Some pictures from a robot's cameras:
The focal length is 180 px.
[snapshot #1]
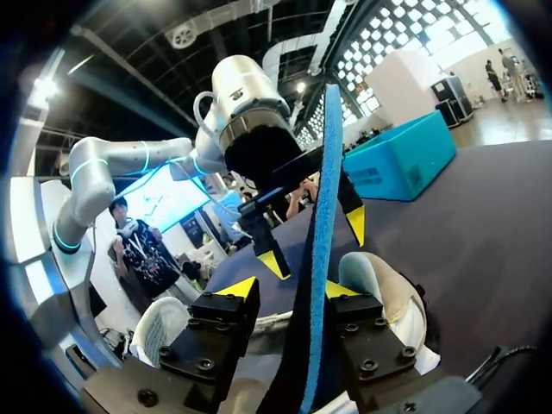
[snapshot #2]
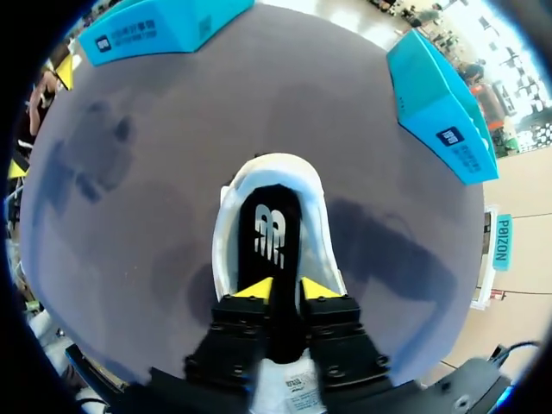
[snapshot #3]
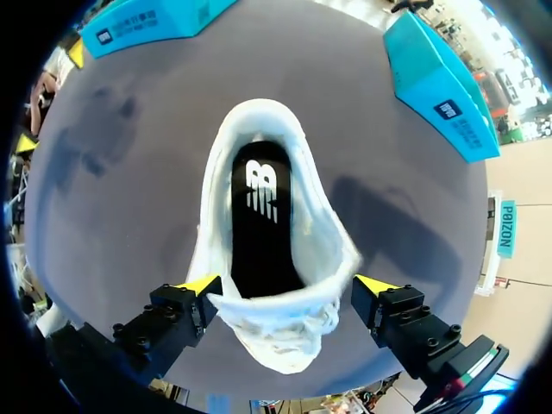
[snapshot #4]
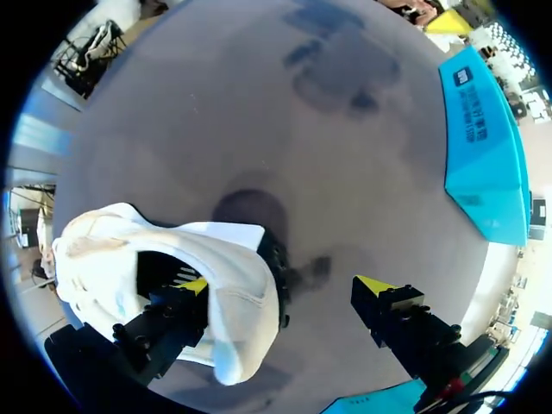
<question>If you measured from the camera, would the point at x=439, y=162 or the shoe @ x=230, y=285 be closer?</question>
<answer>shoe @ x=230, y=285</answer>
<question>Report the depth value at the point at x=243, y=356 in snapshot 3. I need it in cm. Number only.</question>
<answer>19.9</answer>
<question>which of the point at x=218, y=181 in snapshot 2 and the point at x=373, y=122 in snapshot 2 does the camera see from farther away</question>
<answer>point at x=373, y=122 in snapshot 2</answer>
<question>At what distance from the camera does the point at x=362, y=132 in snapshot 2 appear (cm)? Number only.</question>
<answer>25.3</answer>
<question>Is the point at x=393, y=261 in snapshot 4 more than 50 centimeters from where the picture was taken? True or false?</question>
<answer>False.</answer>
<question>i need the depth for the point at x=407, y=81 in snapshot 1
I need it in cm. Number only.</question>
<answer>338.8</answer>
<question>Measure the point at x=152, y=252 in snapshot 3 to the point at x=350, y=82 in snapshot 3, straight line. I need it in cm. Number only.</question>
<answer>39.4</answer>
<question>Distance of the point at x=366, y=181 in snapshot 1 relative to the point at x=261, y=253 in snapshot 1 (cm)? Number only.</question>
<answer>39.5</answer>
